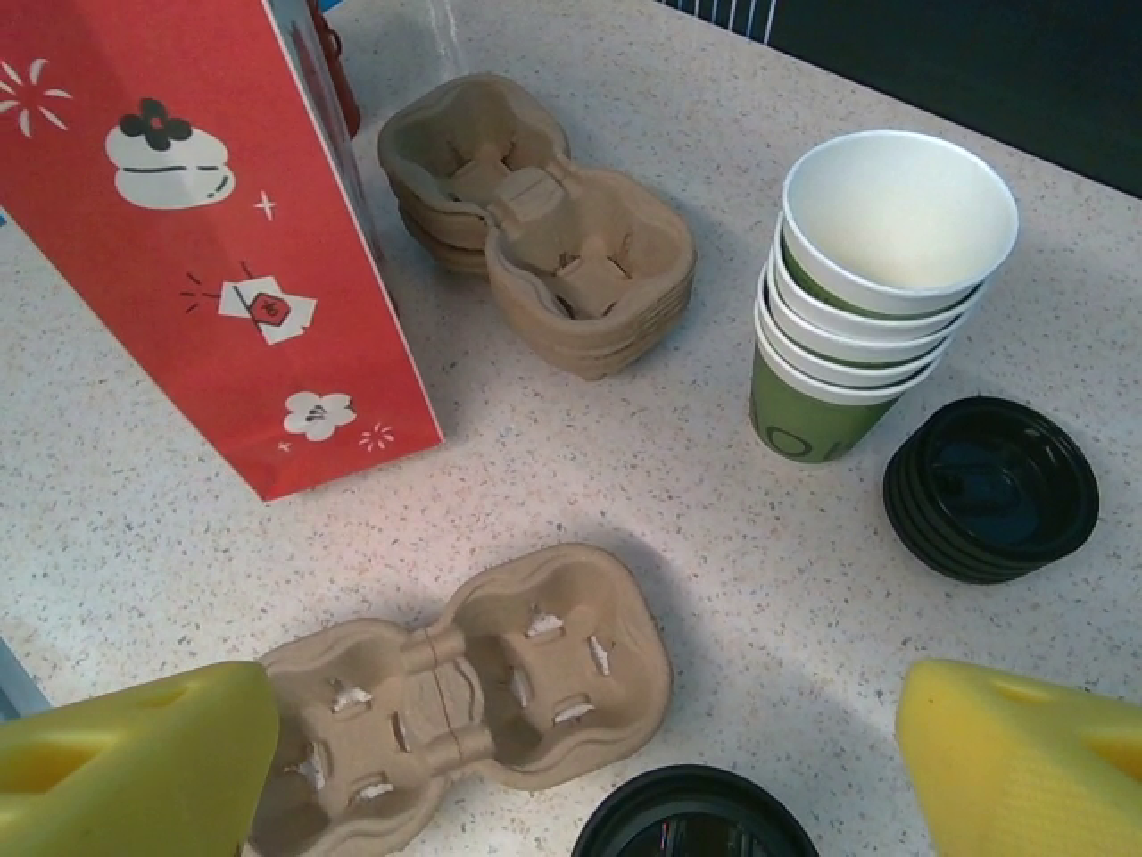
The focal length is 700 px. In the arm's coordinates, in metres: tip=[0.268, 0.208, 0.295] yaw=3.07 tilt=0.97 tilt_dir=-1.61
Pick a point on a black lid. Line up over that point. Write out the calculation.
Black lid: pixel (684, 811)
Where the gripper would land: (614, 792)
Offset right in the picture ≈ 0.024 m
Offset up in the picture ≈ -0.010 m
Picture right, in the arm's axes = (cos(yaw), sin(yaw)) = (cos(3.07), sin(3.07)) = (-0.997, 0.072)
Picture up, in the arm's axes = (-sin(yaw), cos(yaw)) = (-0.072, -0.997)
Move = offset right · picture right + offset up · picture up = 0.024 · (-0.997, 0.072) + (-0.010) · (-0.072, -0.997) = (-0.023, 0.012) m
New position = tip + move = (0.268, 0.208) + (-0.023, 0.012) = (0.245, 0.220) m
Length of the move = √((-0.023)² + 0.012²) = 0.026 m
Lined up before moving (within 0.02 m)? 0.026 ≥ 0.02, so no
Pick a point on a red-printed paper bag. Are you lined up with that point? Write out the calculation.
Red-printed paper bag: pixel (181, 170)
Where the gripper would land: (614, 792)
Offset right in the picture ≈ -0.139 m
Offset up in the picture ≈ 0.182 m
Picture right, in the arm's axes = (cos(yaw), sin(yaw)) = (cos(3.07), sin(3.07)) = (-0.997, 0.072)
Picture up, in the arm's axes = (-sin(yaw), cos(yaw)) = (-0.072, -0.997)
Move = offset right · picture right + offset up · picture up = -0.139 · (-0.997, 0.072) + 0.182 · (-0.072, -0.997) = (0.125, -0.191) m
New position = tip + move = (0.268, 0.208) + (0.125, -0.191) = (0.393, 0.017) m
Length of the move = √(0.125² + (-0.191)²) = 0.228 m
Lined up (within 0.02 m)? 0.228 ≥ 0.02, so no
